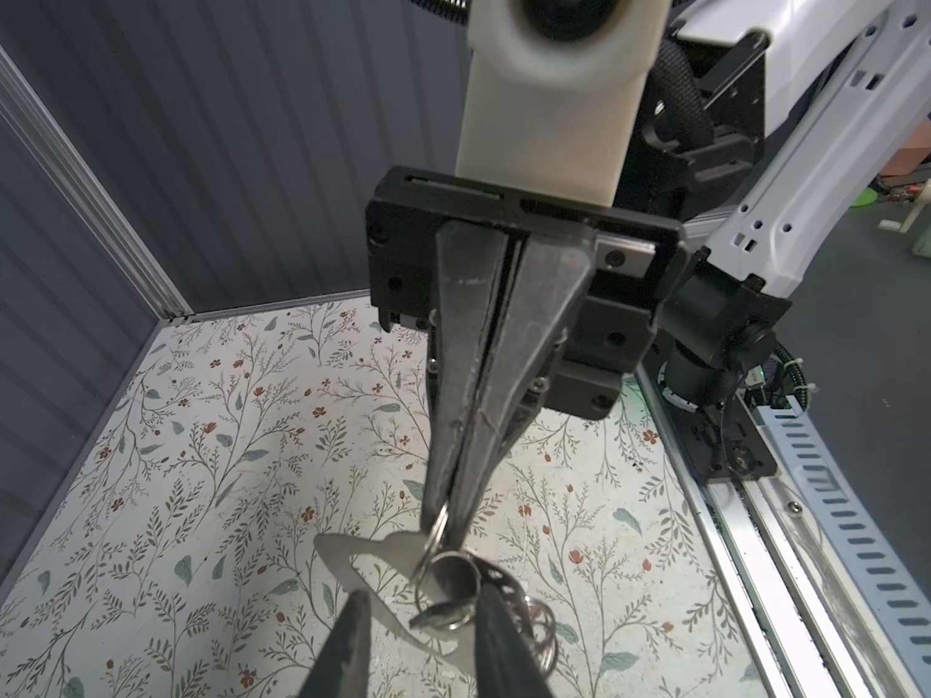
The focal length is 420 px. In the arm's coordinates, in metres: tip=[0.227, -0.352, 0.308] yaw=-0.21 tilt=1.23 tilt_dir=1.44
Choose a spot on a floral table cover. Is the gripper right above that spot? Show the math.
Floral table cover: pixel (160, 627)
Spot straight below the gripper: (422, 624)
Offset right in the picture ≈ -0.316 m
Offset up in the picture ≈ 0.085 m
Picture right, in the arm's axes = (cos(yaw), sin(yaw)) = (cos(-0.21), sin(-0.21)) = (0.978, -0.208)
Picture up, in the arm's axes = (-sin(yaw), cos(yaw)) = (0.208, 0.978)
Move = offset right · picture right + offset up · picture up = -0.316 · (0.978, -0.208) + 0.085 · (0.208, 0.978) = (-0.291, 0.149) m
Target = tip + move = (0.227, -0.352) + (-0.291, 0.149) = (-0.064, -0.203) m
Distance to move = √((-0.291)² + 0.149²) = 0.327 m
Lined up (within 0.02 m)? 0.327 ≥ 0.02, so no
